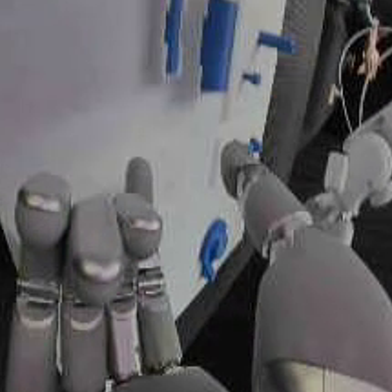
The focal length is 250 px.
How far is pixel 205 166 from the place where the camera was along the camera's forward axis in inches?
10.64

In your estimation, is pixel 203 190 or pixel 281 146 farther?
pixel 281 146

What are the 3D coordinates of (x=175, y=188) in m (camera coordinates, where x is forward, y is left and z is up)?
(0.236, 0.019, 0.006)

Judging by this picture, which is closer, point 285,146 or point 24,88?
point 24,88

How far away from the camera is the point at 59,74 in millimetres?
112

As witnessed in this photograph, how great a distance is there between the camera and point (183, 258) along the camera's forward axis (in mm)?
293

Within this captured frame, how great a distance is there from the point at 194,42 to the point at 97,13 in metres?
0.09

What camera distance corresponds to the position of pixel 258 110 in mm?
346

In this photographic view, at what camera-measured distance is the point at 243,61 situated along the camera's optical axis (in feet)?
0.87

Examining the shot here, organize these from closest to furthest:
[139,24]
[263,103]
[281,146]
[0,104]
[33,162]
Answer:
[0,104] < [33,162] < [139,24] < [263,103] < [281,146]

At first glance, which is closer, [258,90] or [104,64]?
[104,64]

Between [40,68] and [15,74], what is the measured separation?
1.4cm

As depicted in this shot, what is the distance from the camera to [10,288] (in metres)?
0.12

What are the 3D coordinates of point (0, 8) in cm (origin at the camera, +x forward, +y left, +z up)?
(7.7, 8.5, 7.0)

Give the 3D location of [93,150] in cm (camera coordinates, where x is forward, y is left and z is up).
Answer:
(14.6, 6.4, 2.4)

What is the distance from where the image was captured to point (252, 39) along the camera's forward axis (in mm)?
268

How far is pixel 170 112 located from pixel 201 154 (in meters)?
0.07

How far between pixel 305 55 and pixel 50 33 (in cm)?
55.4

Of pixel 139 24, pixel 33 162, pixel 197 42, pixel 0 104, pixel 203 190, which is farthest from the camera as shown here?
pixel 203 190

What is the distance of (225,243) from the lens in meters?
0.35

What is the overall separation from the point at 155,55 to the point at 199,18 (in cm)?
5.5

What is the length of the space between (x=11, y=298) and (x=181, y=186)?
16.8cm

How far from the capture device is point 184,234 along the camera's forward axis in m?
0.28
